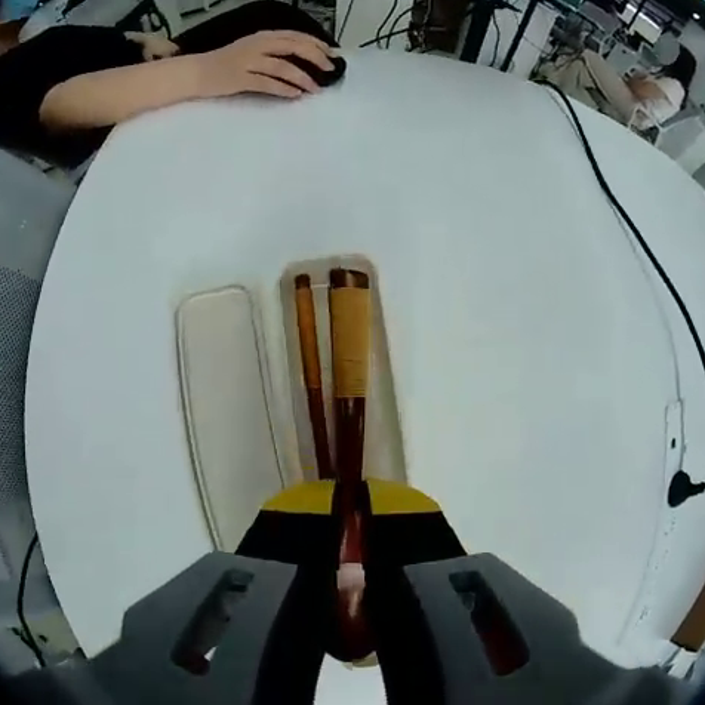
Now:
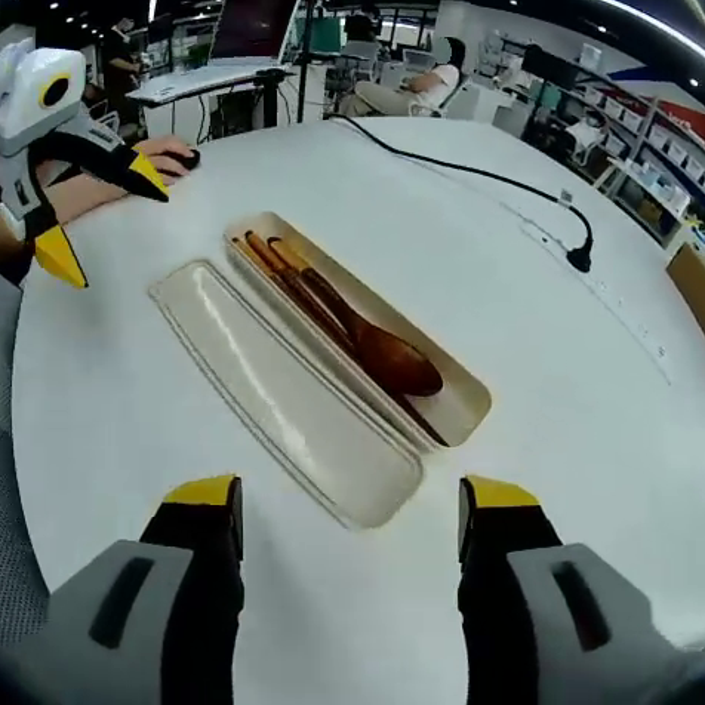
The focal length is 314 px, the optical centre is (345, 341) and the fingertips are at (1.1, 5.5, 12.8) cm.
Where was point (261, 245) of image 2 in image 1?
[307, 317]
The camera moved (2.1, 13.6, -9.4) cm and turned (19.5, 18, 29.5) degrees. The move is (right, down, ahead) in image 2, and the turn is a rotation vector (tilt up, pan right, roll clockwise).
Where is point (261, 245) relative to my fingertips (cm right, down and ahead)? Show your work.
Same point in image 1: (307, 317)
Lens distortion: small
Corrected for the turn = (307, 317) rotated by (-19.5, -18, -29.5) degrees = (220, 478)
Disparity in y = 478 - 245 = 233 px
Pixels from centre = 478 - 341 = 137 px
Depth = (focal length * move down - pixels from centre * move ahead) / disparity = (314 * 13.6 - 137 * (-9.4)) / 233 = (4270.4 - (-1287.8)) / 233 = 5558.2 / 233 = 23.9 cm
Right of the camera ≈ -6.8 cm
Down from the camera ≈ -7.8 cm
Offset = (right, down, depth) - fingertips = (-6.8, -7.8, 23.9) - (1.1, 5.5, 12.8) = (-7.9, -13.3, 11.1) cm
Would closing now pinch that exact spot? no
